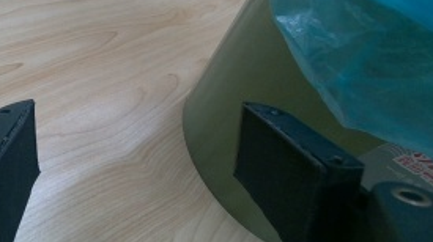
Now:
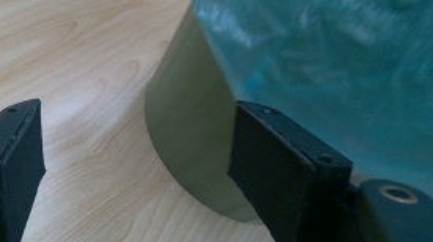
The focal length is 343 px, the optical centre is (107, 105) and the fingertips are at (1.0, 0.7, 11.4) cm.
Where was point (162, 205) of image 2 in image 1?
[204, 225]
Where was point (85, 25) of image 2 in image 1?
[125, 36]
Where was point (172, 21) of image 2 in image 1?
[212, 41]
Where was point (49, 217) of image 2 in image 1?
[81, 224]
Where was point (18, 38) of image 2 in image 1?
[57, 40]
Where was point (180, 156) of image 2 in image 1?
[221, 176]
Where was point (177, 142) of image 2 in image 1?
[217, 161]
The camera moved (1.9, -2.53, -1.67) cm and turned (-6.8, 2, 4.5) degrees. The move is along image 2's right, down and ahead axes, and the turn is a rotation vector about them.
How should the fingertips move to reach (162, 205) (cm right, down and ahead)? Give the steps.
In image 1: (204, 225)
Lens distortion: small
Corrected for the turn = (204, 225) rotated by (6.8, -2, -4.5) degrees = (195, 173)
Shift in x = 195 − 162 = 33 px
Pixels from centre = 195 − 107 = 88 px
Depth = (focal length × move right − pixels from centre × move ahead) ÷ shift = (343 × 1.9 − 88 × (-1.67)) ÷ 33 = (651.7 − (-146.96)) ÷ 33 = 798.66 ÷ 33 = 24.2 cm
Right of the camera = (x − centre x) × depth ÷ focal length = (162 − 107) × 24.2 ÷ 343 = 3.9 cm
Down from the camera = (y − centre y) × depth ÷ focal length = (205 − 105) × 24.2 ÷ 343 = 7.1 cm
Offset = (right, down, depth) − fingertips = (3.9, 7.1, 24.2) − (1.0, 0.7, 11.4) = (2.9, 6.4, 12.8) cm
If I closed now, would that point be between the fingertips? no
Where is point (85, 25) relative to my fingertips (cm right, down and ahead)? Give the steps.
In image 1: (125, 36)
Lens distortion: small
Corrected for the turn = (125, 36) rotated by (6.8, -2, -4.5) degrees = (106, -8)
Shift in y = -8 − 25 = -33 px
Pixels from centre = -8 − 105 = -113 px
Depth = (focal length × move down − pixels from centre × move ahead) ÷ shift = (343 × (-2.53) − (-113) × (-1.67)) ÷ (-33) = (-867.79 − 188.71) ÷ (-33) = -1056.5 ÷ (-33) = 32.0 cm
Right of the camera = (x − centre x) × depth ÷ focal length = (85 − 107) × 32.0 ÷ 343 = -2.1 cm
Down from the camera = (y − centre y) × depth ÷ focal length = (25 − 105) × 32.0 ÷ 343 = -7.5 cm
Offset = (right, down, depth) − fingertips = (-2.1, -7.5, 32.0) − (1.0, 0.7, 11.4) = (-3.1, -8.2, 20.6) cm
If I closed now, would that point be between the fingertips? no
